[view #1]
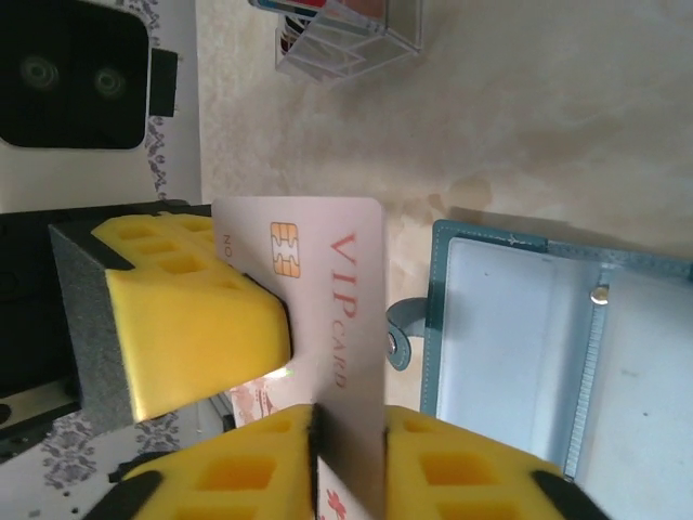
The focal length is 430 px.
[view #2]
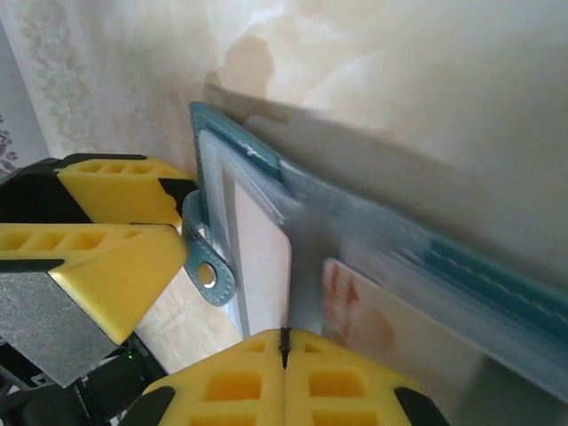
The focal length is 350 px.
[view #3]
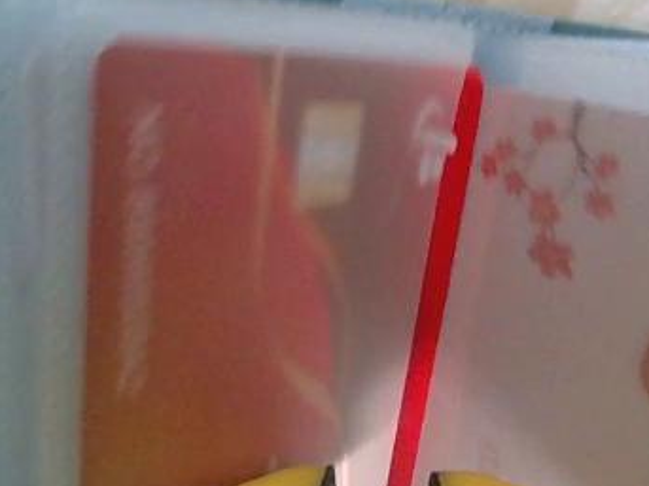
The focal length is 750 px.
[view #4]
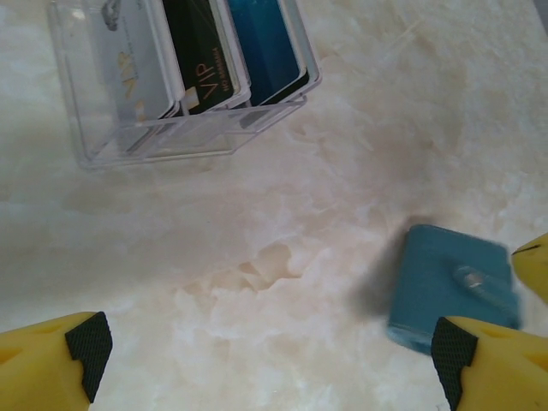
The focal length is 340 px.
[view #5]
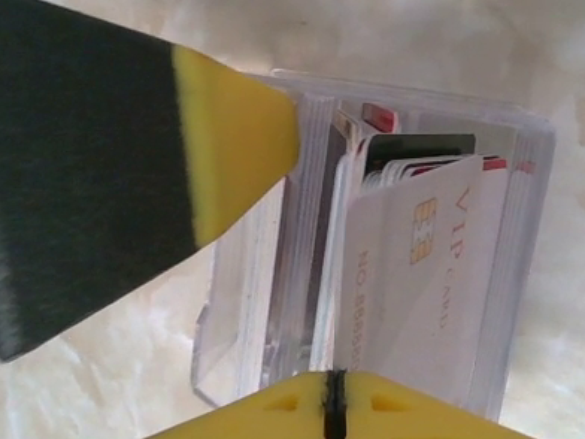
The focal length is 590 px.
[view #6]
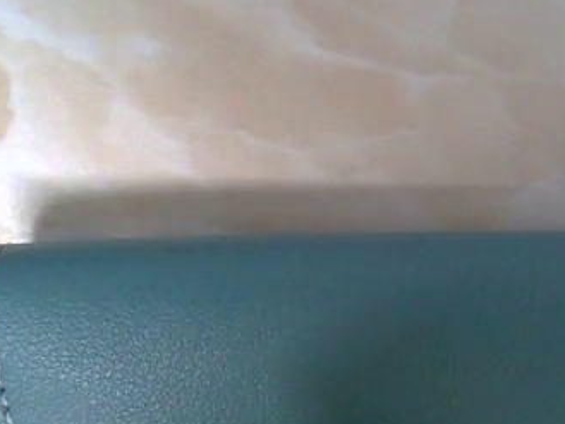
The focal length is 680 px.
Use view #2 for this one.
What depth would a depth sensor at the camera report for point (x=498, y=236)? 6.9 centimeters.
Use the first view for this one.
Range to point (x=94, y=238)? Estimated at 10.3 centimeters.
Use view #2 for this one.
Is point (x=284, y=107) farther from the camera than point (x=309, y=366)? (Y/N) Y
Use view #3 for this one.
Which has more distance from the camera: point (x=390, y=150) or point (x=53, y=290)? point (x=390, y=150)
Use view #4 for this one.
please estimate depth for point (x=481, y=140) 37.9 centimeters, roughly.
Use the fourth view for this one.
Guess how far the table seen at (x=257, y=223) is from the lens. Approximately 22.8 centimeters.
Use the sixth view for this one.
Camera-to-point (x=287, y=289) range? It's 8.3 centimeters away.
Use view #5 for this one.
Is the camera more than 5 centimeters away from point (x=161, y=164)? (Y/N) Y
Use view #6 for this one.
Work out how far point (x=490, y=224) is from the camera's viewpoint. 9.5 centimeters from the camera.
